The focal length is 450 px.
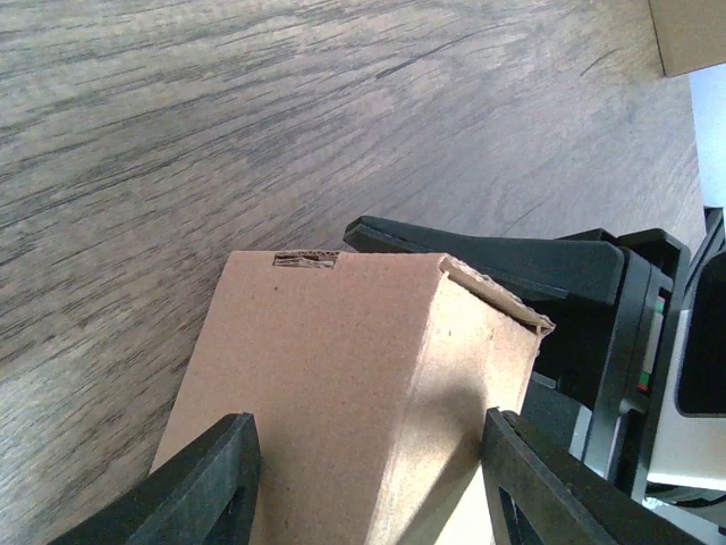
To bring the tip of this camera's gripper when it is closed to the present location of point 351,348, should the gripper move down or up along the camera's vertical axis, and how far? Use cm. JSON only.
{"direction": "up", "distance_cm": 2.0}

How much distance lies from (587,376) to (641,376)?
1.6 centimetres

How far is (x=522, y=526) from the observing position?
7.9 centimetres

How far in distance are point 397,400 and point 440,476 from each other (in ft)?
0.069

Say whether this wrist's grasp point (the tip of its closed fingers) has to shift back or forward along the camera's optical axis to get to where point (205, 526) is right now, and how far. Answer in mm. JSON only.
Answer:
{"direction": "back", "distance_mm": 27}

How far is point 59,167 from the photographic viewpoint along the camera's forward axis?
12.0 centimetres

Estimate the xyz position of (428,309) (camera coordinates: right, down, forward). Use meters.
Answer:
(0.011, 0.006, 0.084)

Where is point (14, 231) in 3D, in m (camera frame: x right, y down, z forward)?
(-0.092, -0.012, 0.114)

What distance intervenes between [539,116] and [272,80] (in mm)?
184

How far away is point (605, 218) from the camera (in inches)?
13.41

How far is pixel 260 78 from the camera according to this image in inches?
6.14

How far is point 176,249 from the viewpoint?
0.460ft

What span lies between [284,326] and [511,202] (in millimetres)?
189

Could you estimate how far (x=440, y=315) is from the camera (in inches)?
3.38

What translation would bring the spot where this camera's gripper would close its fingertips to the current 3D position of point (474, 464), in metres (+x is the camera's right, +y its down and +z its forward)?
(0.023, 0.007, 0.002)

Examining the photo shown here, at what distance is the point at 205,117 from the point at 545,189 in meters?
0.215

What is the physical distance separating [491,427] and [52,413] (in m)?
0.116

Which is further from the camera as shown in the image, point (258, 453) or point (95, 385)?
point (95, 385)

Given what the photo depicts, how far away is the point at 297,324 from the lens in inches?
4.24

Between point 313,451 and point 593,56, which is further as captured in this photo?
point 593,56

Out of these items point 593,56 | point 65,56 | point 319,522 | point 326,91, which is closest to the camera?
point 319,522

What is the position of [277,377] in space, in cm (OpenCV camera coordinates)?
(-2.1, 2.4, 10.6)

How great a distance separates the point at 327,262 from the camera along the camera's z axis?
0.354ft

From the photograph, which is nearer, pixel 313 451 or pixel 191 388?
pixel 313 451

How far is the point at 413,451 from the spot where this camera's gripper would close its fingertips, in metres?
0.015

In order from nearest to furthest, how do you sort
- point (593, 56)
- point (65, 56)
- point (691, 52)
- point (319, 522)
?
1. point (319, 522)
2. point (65, 56)
3. point (593, 56)
4. point (691, 52)

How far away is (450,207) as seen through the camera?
0.224m
